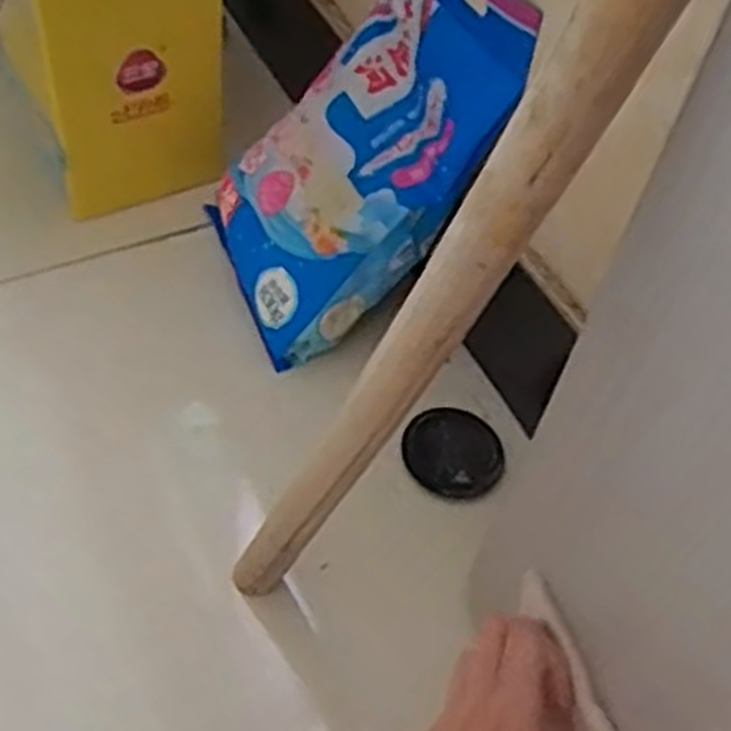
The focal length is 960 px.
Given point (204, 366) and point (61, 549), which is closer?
point (61, 549)

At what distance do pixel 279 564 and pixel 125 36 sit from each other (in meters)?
0.40

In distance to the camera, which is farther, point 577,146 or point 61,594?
point 61,594

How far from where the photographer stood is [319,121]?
71.7cm

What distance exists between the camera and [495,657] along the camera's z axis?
1.503 feet

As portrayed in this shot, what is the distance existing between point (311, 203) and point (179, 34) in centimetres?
16.6

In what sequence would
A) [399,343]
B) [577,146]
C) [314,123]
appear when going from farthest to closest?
[314,123] → [399,343] → [577,146]

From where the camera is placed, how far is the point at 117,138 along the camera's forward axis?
765mm

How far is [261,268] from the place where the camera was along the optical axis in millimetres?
729

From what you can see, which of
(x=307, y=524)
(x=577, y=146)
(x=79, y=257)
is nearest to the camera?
(x=577, y=146)

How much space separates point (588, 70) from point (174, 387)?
0.48 meters

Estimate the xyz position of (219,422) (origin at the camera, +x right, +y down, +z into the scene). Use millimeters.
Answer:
(-109, 42, 710)

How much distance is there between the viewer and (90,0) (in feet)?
2.13

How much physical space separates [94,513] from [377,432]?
27.5cm

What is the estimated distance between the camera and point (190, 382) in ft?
2.39

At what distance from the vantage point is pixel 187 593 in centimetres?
62.7

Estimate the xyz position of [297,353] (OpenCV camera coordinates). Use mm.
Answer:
(-53, -9, 732)

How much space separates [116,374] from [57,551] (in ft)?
0.50

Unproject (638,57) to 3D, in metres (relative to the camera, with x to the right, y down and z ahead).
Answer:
(0.088, -0.100, 0.312)

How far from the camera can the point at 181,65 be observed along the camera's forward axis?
2.415 feet

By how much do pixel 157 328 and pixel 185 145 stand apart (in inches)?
6.52

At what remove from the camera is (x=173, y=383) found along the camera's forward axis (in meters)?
0.73
